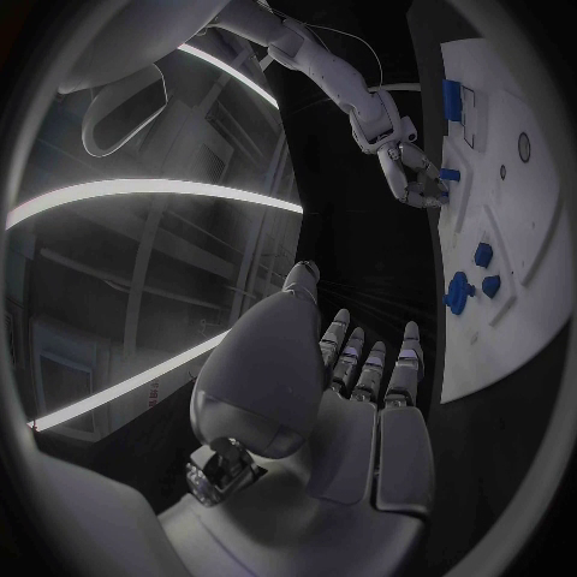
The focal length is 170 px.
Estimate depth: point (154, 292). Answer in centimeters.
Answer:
180.7 cm
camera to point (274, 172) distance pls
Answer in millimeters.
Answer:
3414 mm
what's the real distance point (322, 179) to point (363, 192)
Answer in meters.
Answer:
0.445 m
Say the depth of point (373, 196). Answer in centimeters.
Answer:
132.6 cm
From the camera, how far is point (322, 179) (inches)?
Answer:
62.1 in
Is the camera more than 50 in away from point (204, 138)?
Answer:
Yep
